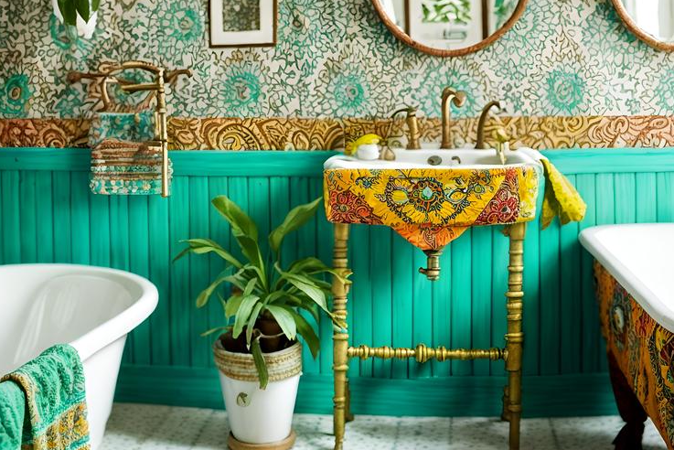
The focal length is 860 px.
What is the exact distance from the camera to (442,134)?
3336mm

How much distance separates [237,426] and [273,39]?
1.46m

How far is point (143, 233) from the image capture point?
11.5ft

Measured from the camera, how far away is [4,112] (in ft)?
11.4

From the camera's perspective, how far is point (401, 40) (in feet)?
10.9

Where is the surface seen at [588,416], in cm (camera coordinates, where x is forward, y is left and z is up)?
(353, -96, -72)

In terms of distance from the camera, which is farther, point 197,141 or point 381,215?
point 197,141

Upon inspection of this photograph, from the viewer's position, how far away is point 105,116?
328 cm

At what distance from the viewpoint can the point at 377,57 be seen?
3350 millimetres

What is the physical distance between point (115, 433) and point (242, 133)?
1239mm

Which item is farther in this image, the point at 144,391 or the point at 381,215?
the point at 144,391

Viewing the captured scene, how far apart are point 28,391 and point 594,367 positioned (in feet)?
7.69

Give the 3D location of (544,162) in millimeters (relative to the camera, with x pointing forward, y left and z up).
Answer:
(3201, -747, 234)

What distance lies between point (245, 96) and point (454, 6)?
0.89 m

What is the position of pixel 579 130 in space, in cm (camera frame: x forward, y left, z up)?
(340, -93, 37)

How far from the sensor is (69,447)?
208cm

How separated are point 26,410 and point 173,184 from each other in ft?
5.41

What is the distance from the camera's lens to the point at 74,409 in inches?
82.8

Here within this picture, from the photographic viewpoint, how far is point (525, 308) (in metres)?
3.48

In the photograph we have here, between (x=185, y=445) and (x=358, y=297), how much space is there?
858mm
